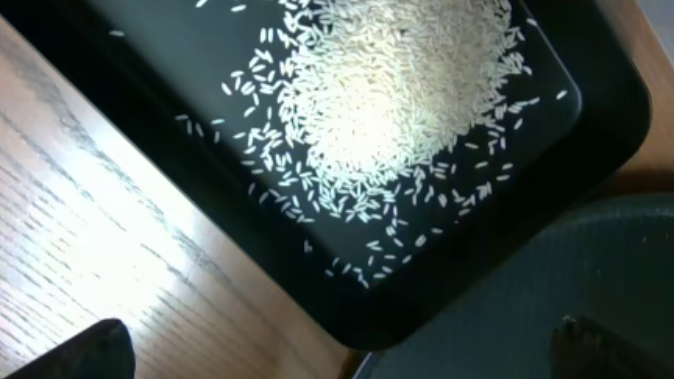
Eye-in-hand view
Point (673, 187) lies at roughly 30cm from the camera.
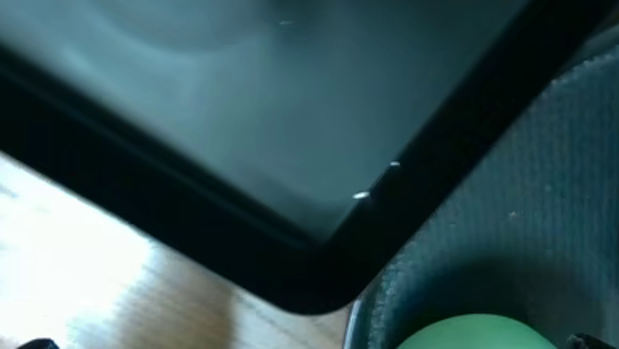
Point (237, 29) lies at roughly 21cm from the camera.
